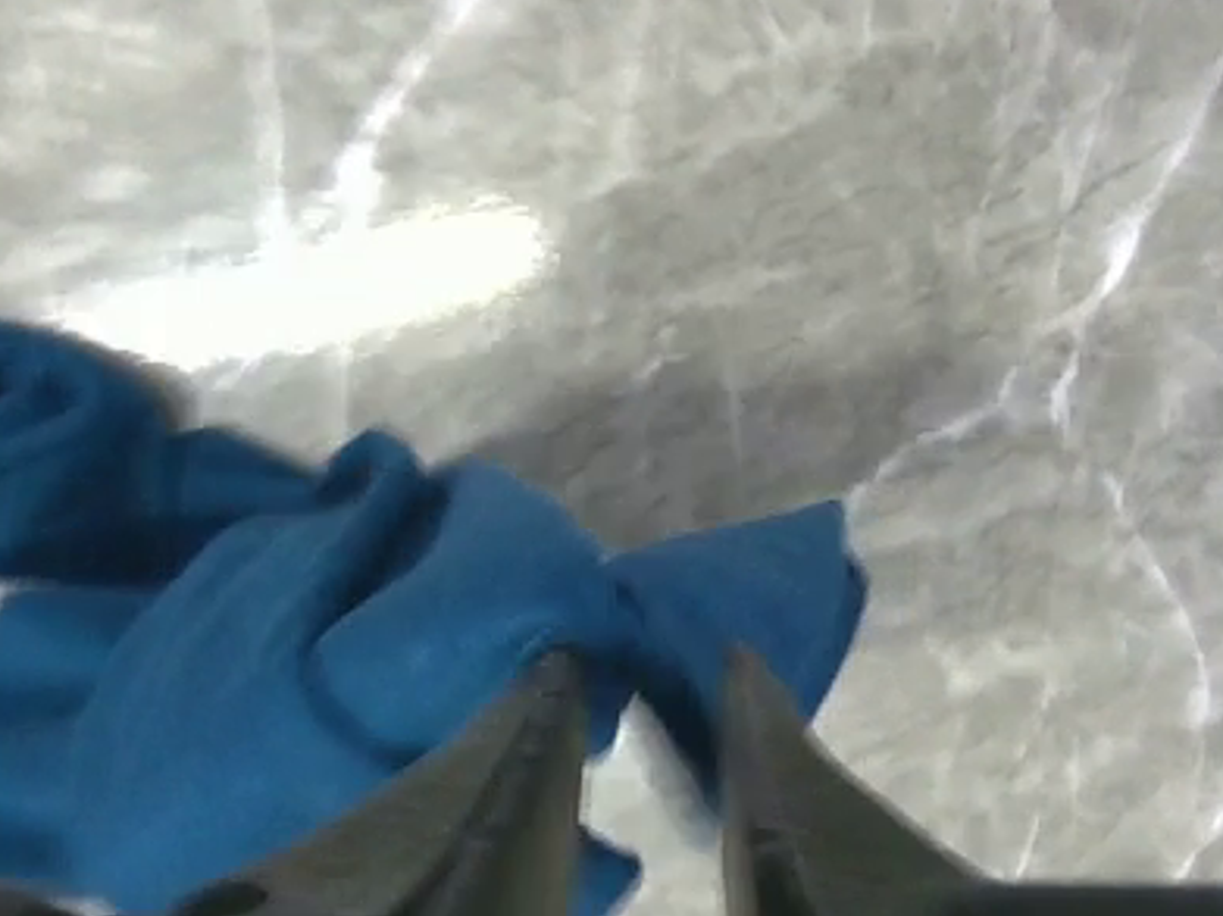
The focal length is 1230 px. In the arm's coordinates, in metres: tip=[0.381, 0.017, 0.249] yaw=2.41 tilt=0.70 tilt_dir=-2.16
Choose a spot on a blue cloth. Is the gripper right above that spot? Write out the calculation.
Blue cloth: at (86, 526)
Going straight down, the gripper lands at: (771, 446)
Gap right in the picture ≈ -0.211 m
Gap up in the picture ≈ -0.025 m
Picture right, in the arm's axes = (cos(yaw), sin(yaw)) = (cos(2.41), sin(2.41)) = (-0.744, 0.668)
Picture up, in the arm's axes = (-sin(yaw), cos(yaw)) = (-0.668, -0.744)
Move = gap right × picture right + gap up × picture up = -0.211 × (-0.744, 0.668) + (-0.025) × (-0.668, -0.744) = (0.174, -0.122) m
New position = tip + move = (0.381, 0.017) + (0.174, -0.122) = (0.555, -0.105) m
Length of the move = √(0.174² + (-0.122)²) = 0.213 m
Lined up (within 0.02 m)? 0.213 ≥ 0.02, so no
